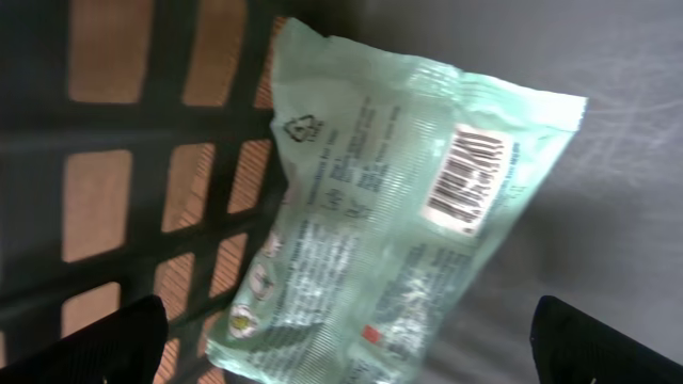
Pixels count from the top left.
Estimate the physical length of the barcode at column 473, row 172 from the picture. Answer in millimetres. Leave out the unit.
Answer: 28
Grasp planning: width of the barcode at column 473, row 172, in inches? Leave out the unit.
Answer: 0.6
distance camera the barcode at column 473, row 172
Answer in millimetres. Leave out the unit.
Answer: 91
